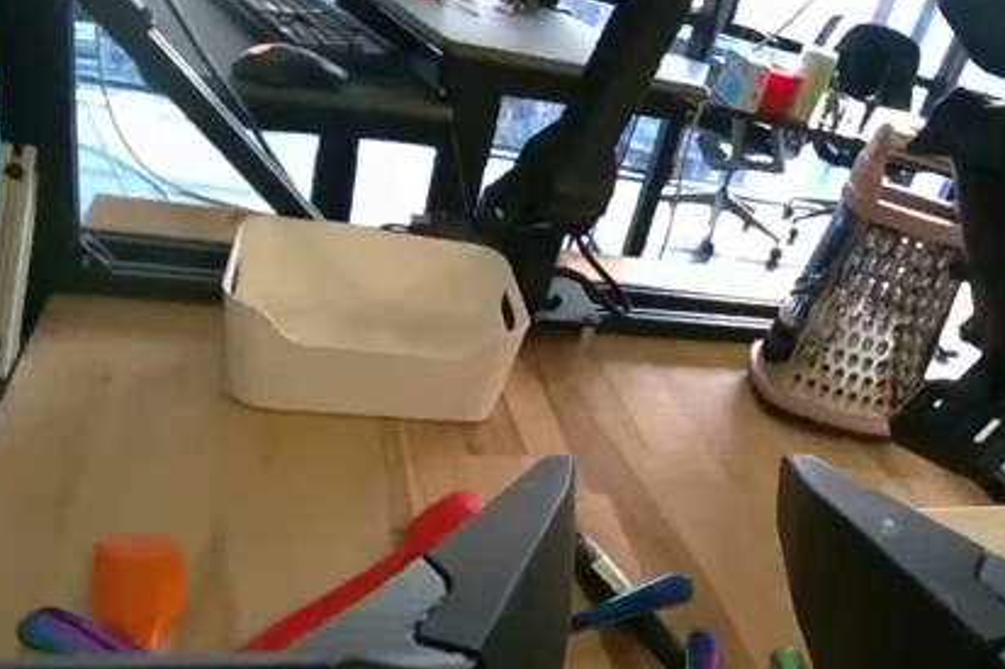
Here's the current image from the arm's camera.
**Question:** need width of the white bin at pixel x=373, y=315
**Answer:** about 7.4 inches

